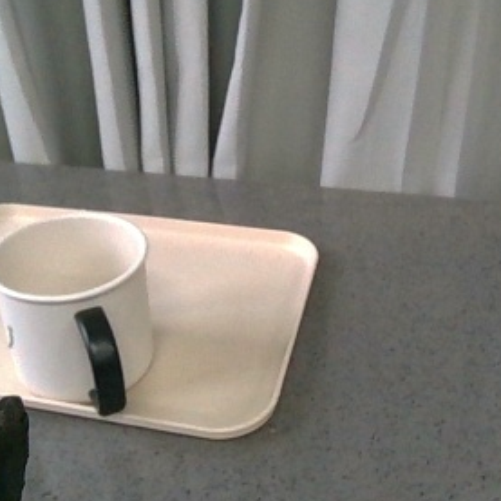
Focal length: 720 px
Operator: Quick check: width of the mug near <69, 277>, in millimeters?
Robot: That'd be about 85 millimeters.
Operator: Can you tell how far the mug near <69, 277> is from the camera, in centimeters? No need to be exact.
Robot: 48 centimeters.
